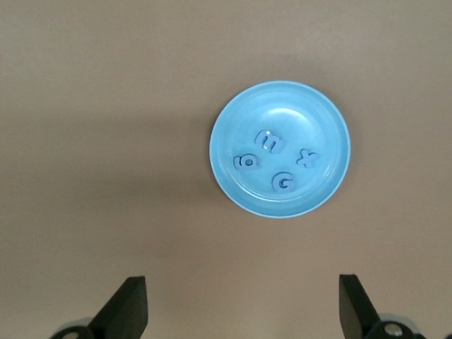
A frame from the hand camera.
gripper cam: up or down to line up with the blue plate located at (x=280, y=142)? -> Up
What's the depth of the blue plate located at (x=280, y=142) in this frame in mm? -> 510 millimeters
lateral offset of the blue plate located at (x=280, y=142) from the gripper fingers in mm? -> 35 millimeters right
